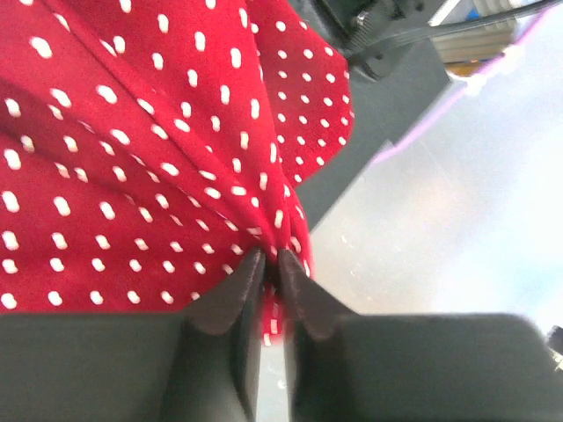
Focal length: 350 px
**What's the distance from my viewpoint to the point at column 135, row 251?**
Approx. 13.9 cm.

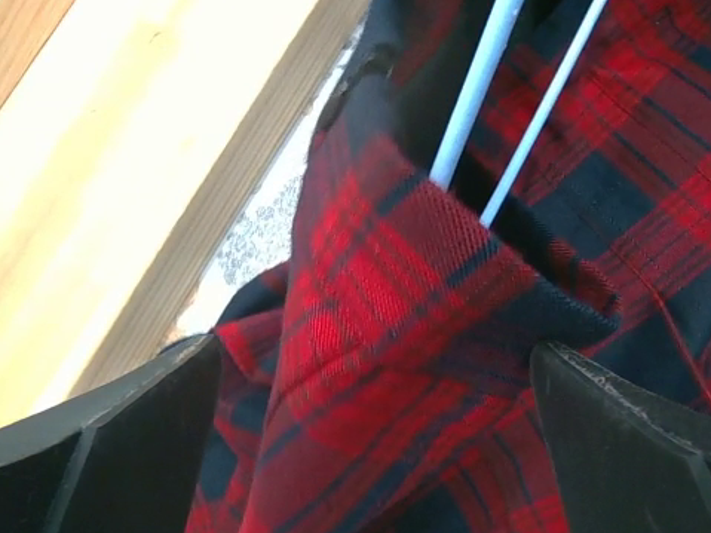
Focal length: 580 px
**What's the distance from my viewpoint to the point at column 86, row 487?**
Approx. 8.5 cm.

